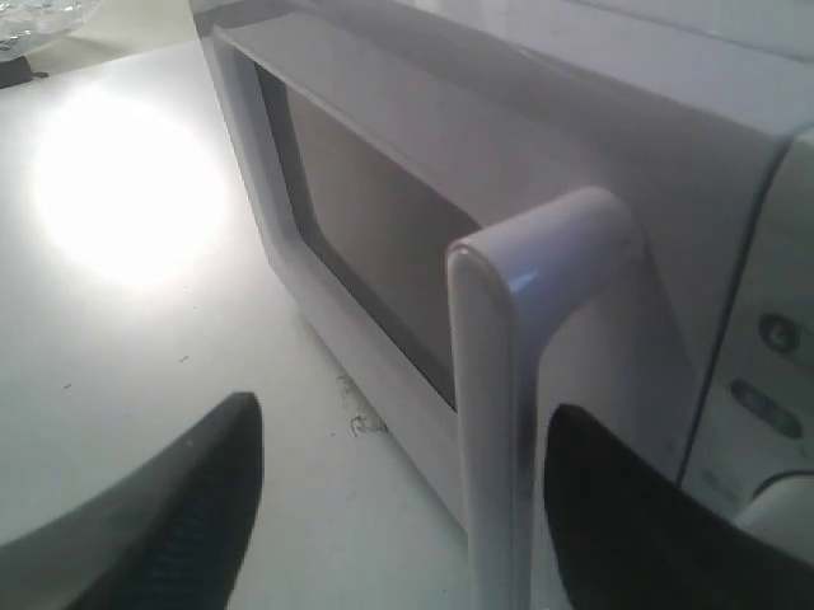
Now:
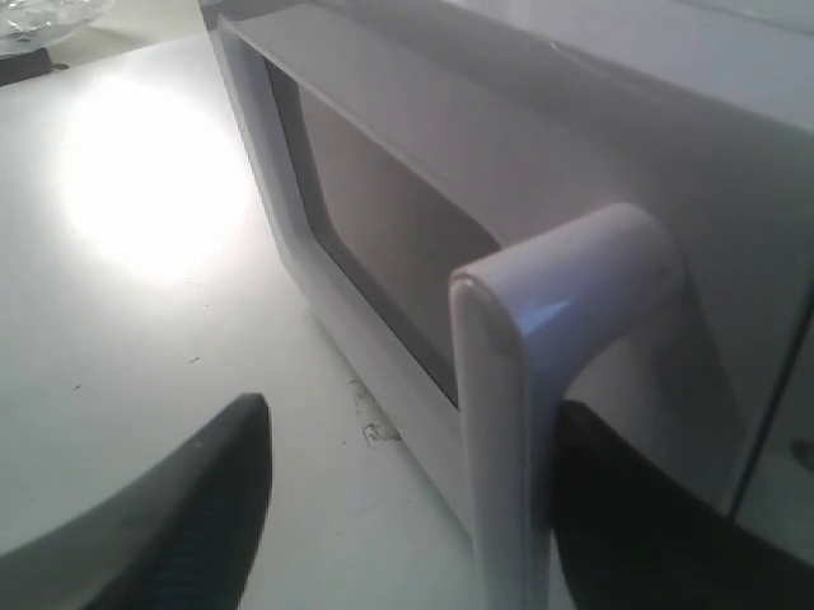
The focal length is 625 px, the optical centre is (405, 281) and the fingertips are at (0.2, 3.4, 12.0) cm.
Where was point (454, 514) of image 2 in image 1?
[442, 500]
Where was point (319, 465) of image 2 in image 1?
[309, 457]
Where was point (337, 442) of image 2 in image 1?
[325, 435]
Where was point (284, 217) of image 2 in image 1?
[272, 220]
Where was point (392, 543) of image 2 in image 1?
[379, 526]
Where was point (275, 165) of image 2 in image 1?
[263, 170]
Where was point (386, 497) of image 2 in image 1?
[372, 485]
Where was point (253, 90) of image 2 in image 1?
[244, 94]
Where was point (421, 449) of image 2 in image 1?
[408, 439]
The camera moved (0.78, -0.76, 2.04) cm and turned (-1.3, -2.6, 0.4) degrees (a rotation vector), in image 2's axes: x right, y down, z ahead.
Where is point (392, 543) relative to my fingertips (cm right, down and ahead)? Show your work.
In image 1: (379, 526)
Lens distortion: small
Without the rotation = (379, 526) rotated by (1.3, 2.6, -0.4) degrees = (409, 510)
Parallax in y = 510 − 543 = -33 px
Pixels from centre = 510 − 281 = 229 px
Depth = (focal length × move down − pixels from centre × move ahead) / parallax = (625 × (-0.76) − 229 × 2.04) / (-33) = (-475 − 467.16) / (-33) = -942.16 / (-33) = 28.6 cm
Right of the camera = (x − centre x) × depth / focal length = (392 − 405) × 28.6 / 625 = -0.6 cm
Down from the camera = (y − centre y) × depth / focal length = (543 − 281) × 28.6 / 625 = 12.0 cm
Offset = (right, down, depth) − fingertips = (-0.6, 12.0, 28.6) − (0.2, 3.4, 12.0) = (-0.8, 8.6, 16.6) cm
Would the fingertips close on that exact spot? no
